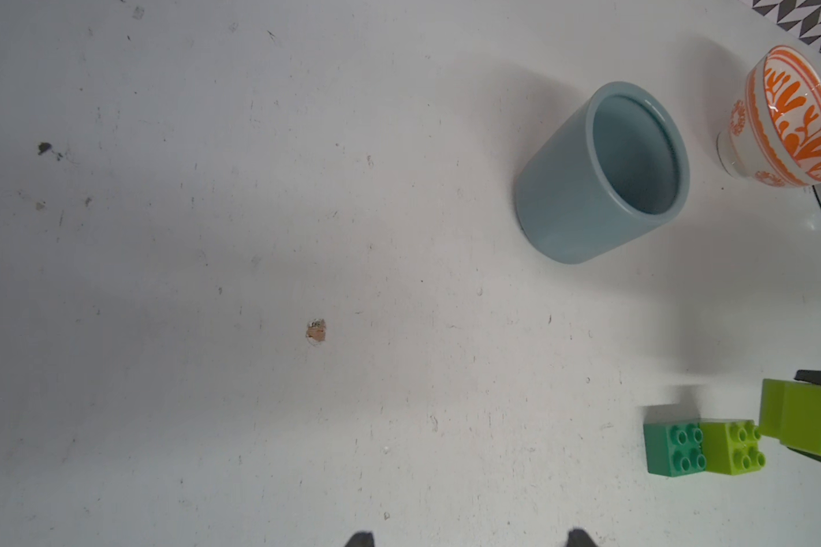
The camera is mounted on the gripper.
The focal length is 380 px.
**Question:** If you stood in front of the camera, facing it, which way, left or right, would you turn your head to look straight at the grey-blue round cup?
**Answer:** Left.

**Question:** Which side of the grey-blue round cup would you tap to send it toward the middle of the picture, right or left?
**Answer:** Right.

**Question:** Suppose the image is mirrored so that its left and right trade places. Is the lime green brick at <730, 440> then on the right or left side?
**Answer:** Left.

